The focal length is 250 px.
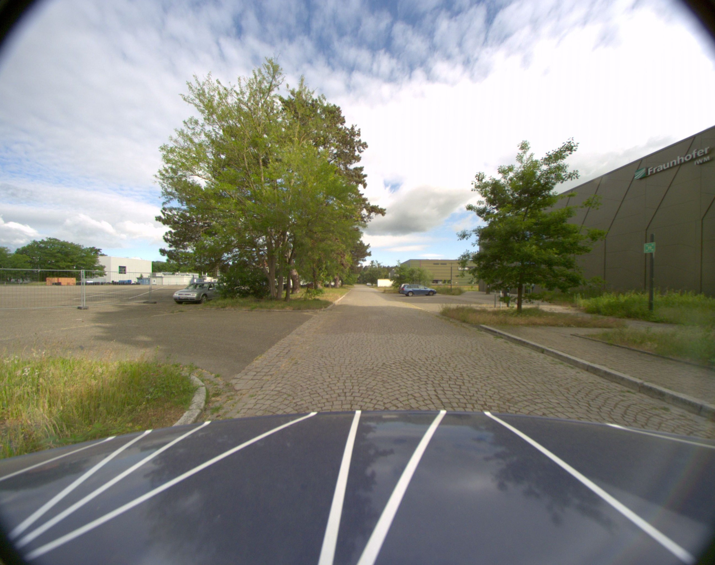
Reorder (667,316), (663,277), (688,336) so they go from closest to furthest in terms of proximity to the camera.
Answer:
(688,336) < (667,316) < (663,277)

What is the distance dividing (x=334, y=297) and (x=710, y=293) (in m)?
23.8

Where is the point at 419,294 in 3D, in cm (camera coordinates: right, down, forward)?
(764, 113, 3140)

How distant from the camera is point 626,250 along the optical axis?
59.0 feet

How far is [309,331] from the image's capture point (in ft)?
29.2

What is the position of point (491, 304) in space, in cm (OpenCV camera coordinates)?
(1036, 146, 1962)

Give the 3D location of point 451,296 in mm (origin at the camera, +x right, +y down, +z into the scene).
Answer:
(10588, 1316, 28807)

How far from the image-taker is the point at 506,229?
9.42 m

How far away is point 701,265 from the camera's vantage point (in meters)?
14.1

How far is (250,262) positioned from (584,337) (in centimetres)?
1878

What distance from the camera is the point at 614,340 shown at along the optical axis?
21.0 feet

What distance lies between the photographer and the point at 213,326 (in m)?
8.94

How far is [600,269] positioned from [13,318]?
3496cm

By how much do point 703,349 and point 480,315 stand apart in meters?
6.42

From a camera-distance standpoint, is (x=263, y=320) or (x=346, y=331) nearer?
(x=346, y=331)

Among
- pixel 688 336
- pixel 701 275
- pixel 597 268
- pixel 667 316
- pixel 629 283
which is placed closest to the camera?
pixel 688 336

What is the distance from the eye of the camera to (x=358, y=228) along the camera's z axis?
44.2ft

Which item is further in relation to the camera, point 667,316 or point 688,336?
point 667,316

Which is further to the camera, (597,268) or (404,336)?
(597,268)

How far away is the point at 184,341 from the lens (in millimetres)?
6960

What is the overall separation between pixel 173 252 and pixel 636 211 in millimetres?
33370

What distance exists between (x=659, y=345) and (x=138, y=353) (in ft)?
38.8

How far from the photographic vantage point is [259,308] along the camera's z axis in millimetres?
13579
